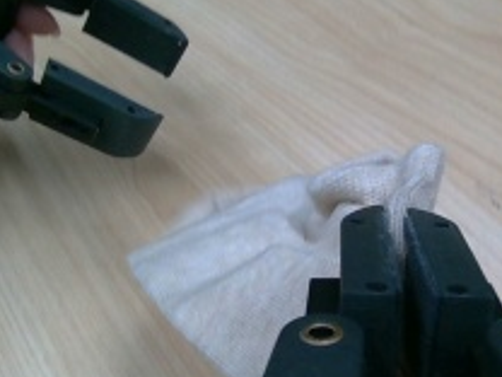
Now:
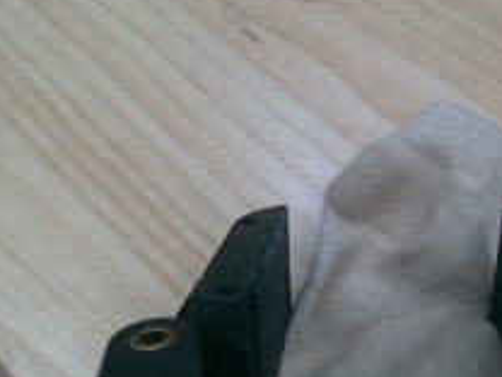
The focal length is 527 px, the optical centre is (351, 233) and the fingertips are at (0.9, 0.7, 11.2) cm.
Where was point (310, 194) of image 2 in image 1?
out of view
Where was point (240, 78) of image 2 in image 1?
[494, 231]
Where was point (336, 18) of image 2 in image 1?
out of view
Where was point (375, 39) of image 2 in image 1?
out of view
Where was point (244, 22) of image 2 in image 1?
[491, 195]
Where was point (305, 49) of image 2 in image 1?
out of view
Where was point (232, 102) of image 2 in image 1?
[492, 246]
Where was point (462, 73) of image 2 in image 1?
out of view
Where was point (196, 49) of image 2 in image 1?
[463, 209]
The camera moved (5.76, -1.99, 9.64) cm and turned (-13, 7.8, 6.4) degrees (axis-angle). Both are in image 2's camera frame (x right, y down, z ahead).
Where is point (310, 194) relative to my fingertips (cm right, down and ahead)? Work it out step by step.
Same point in image 1: out of view, so can't triangulate
Depth by eye ≈ 12.1 cm
Right of the camera = (x - centre x) * depth / focal length = (310 - 351) * 12.1 / 527 = -0.9 cm
Down from the camera = (y - centre y) * depth / focal length = (194 - 233) * 12.1 / 527 = -0.9 cm
Offset = (right, down, depth) - fingertips = (-0.9, -0.9, 12.1) - (0.9, 0.7, 11.2) = (-1.8, -1.6, 0.9) cm
Is that point where the fingertips would close? maybe
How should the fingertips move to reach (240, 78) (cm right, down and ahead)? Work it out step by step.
Same point in image 1: (494, 231)
Lens distortion: small
Corrected for the turn = (494, 231) rotated by (13, -7.8, -6.4) degrees = (414, 99)
Disparity in x = 414 - 240 = 174 px
Pixels from centre = 414 - 351 = 63 px
Depth = (focal length * move right - pixels from centre * move ahead) / disparity = (527 * 5.76 - 63 * 9.64) / 174 = (3035.52 - 607.32) / 174 = 2428.2 / 174 = 14.0 cm
Right of the camera = (x - centre x) * depth / focal length = (240 - 351) * 14.0 / 527 = -2.9 cm
Down from the camera = (y - centre y) * depth / focal length = (78 - 233) * 14.0 / 527 = -4.1 cm
Offset = (right, down, depth) - fingertips = (-2.9, -4.1, 14.0) - (0.9, 0.7, 11.2) = (-3.8, -4.8, 2.8) cm
Is that point where the fingertips would close? no
